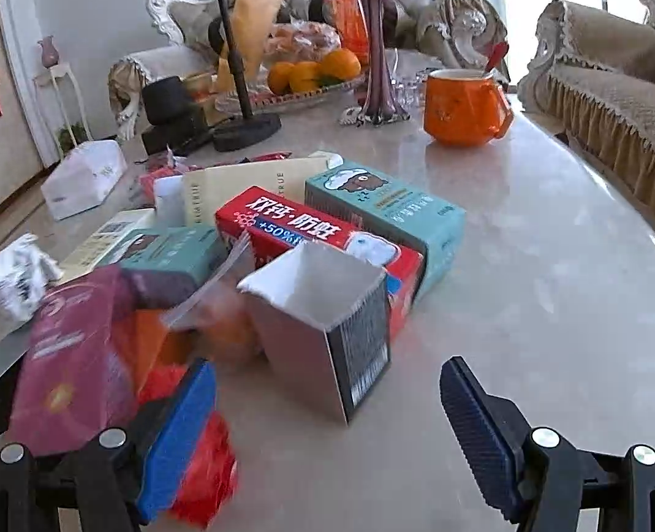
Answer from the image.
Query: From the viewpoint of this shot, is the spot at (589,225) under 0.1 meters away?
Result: no
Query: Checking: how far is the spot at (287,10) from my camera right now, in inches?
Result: approx. 62.4 inches
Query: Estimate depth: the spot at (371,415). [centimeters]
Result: approx. 16.0 centimeters
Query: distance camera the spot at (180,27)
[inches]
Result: approx. 66.4 inches
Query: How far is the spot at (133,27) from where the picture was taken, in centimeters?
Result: approx. 231.5 centimeters
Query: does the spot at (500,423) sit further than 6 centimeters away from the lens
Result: yes
